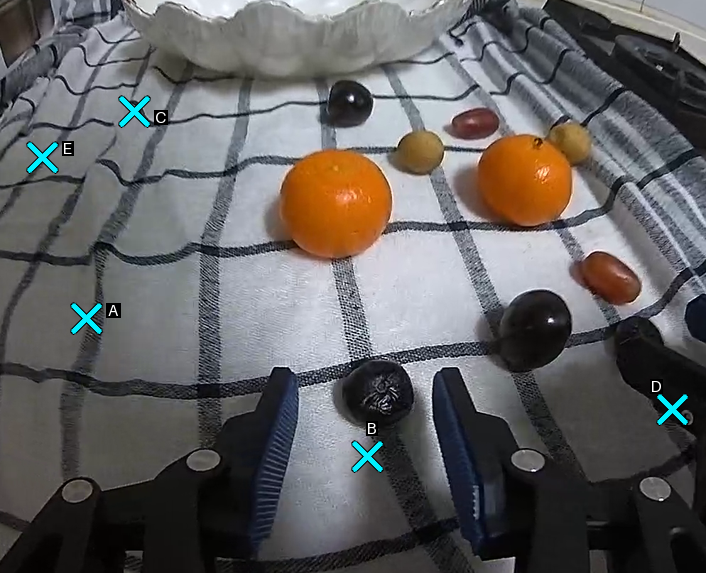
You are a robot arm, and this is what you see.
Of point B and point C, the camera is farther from point C.
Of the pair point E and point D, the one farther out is point E.
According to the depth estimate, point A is 152mm from the camera.
